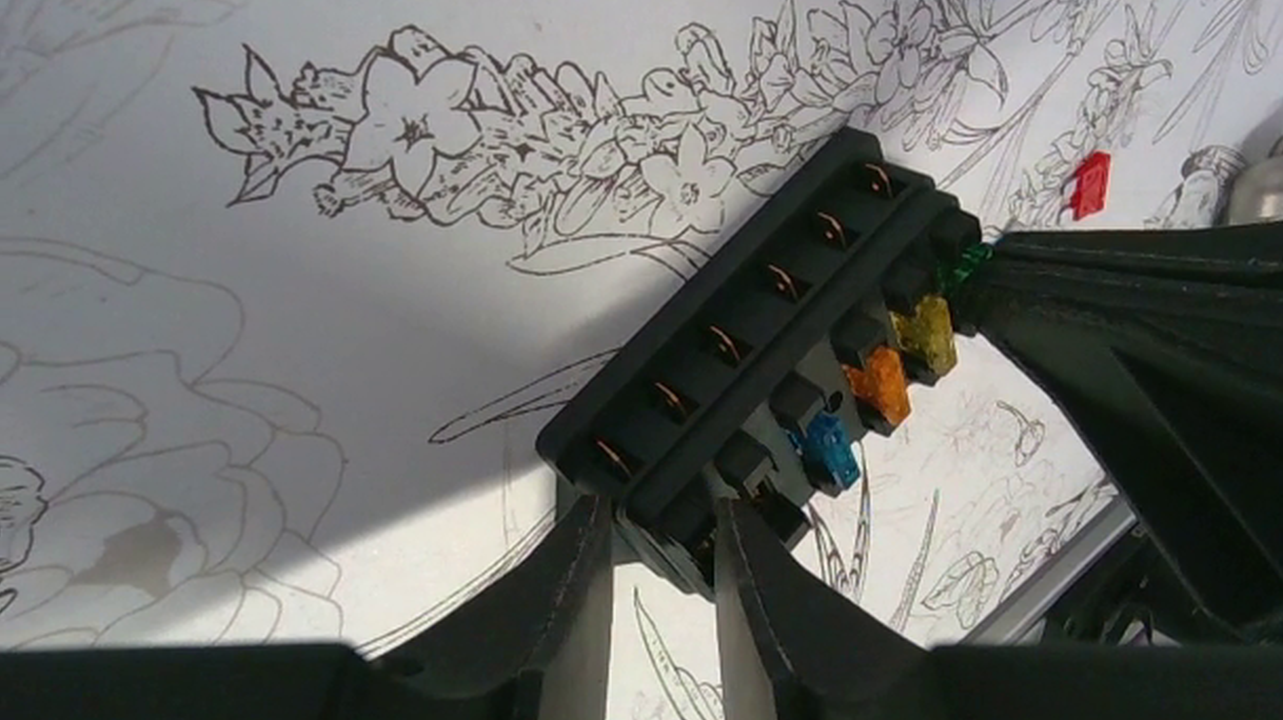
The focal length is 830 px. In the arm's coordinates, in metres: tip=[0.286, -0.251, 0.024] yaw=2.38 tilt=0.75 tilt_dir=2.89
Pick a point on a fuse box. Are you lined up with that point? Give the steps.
Fuse box: pixel (715, 356)
Spot straight below the gripper: (638, 512)
Gap right in the picture ≈ 0.025 m
Gap up in the picture ≈ 0.021 m
Picture right, in the arm's axes = (cos(yaw), sin(yaw)) = (cos(2.38), sin(2.38)) = (-0.724, 0.690)
Picture up, in the arm's axes = (-sin(yaw), cos(yaw)) = (-0.690, -0.724)
Move = gap right × picture right + gap up × picture up = 0.025 × (-0.724, 0.690) + 0.021 × (-0.690, -0.724) = (-0.033, 0.002) m
Target = tip + move = (0.286, -0.251) + (-0.033, 0.002) = (0.253, -0.249) m
Length of the move = √((-0.033)² + 0.002²) = 0.033 m
Lined up (within 0.02 m)? 0.033 ≥ 0.02, so no
